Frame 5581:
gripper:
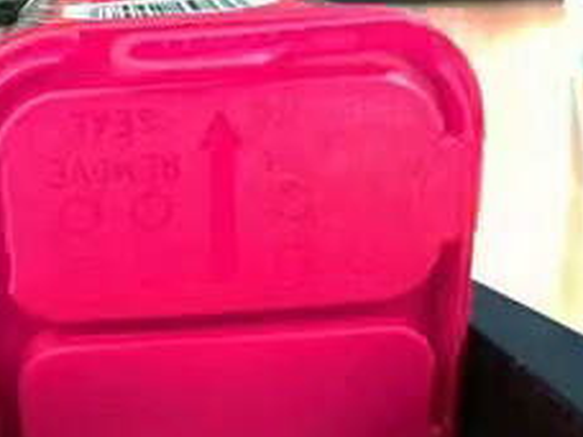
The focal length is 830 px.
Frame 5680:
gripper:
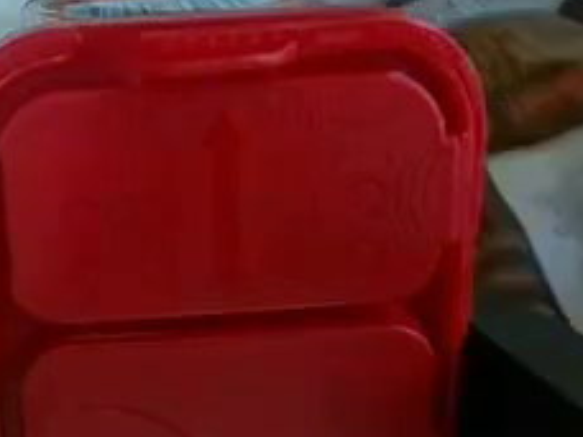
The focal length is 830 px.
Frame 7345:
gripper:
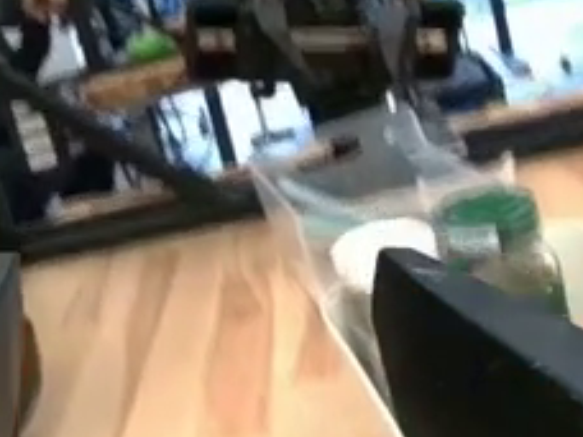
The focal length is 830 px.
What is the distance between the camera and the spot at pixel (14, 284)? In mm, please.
~102 millimeters
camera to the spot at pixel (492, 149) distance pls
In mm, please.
~756 millimeters
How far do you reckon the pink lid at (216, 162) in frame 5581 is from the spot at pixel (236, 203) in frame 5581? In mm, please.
~4 millimeters
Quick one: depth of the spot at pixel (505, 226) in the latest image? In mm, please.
~371 millimeters
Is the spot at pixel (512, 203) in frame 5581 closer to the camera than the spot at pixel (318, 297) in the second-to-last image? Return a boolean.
False
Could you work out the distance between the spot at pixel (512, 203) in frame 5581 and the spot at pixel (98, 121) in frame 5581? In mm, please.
~519 millimeters
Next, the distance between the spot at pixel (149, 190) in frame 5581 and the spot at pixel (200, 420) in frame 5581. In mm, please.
~21 millimeters
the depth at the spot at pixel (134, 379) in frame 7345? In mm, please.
~540 millimeters
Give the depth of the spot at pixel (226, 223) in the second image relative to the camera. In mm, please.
~70 millimeters
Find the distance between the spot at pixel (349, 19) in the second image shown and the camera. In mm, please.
~70 millimeters
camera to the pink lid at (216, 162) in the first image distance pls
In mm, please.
~65 millimeters
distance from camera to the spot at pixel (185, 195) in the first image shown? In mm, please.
~65 millimeters
